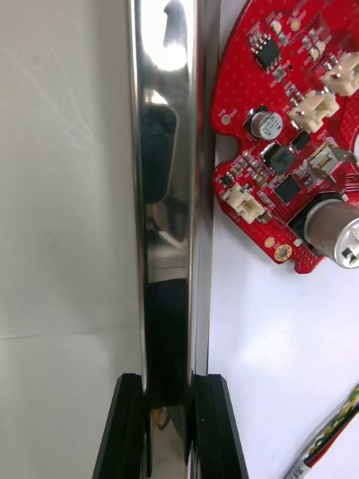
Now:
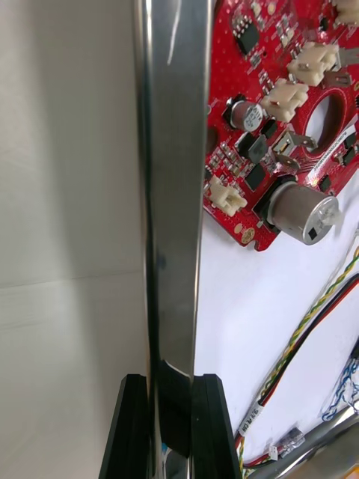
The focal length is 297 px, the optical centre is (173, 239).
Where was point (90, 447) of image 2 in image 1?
out of view
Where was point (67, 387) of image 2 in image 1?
out of view
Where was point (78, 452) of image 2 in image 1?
out of view
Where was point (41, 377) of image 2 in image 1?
out of view
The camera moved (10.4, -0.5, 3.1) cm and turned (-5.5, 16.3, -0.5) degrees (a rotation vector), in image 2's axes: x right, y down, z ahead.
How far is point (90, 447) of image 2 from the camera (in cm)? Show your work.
Match in image 1: out of view, so can't triangulate
Depth by eye ≈ 16.2 cm
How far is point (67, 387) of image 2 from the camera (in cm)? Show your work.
Match in image 1: out of view, so can't triangulate
Depth by eye ≈ 13.7 cm
